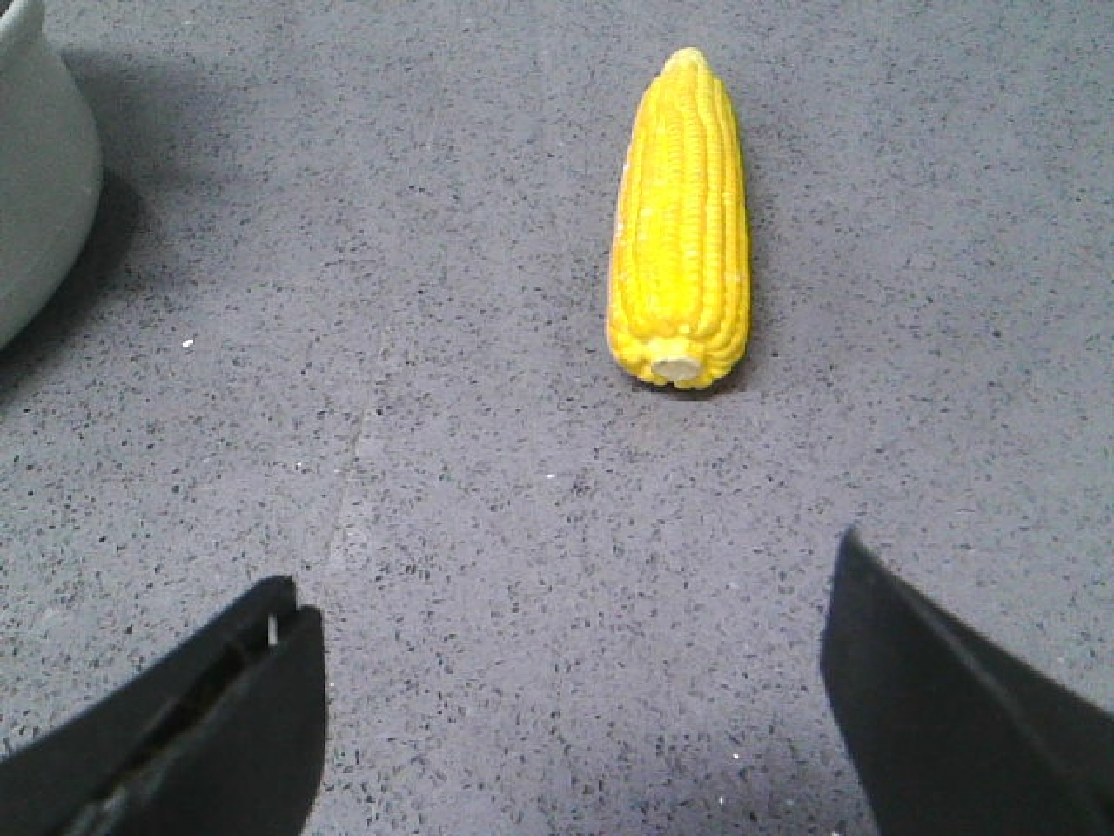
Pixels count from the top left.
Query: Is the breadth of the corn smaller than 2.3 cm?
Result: no
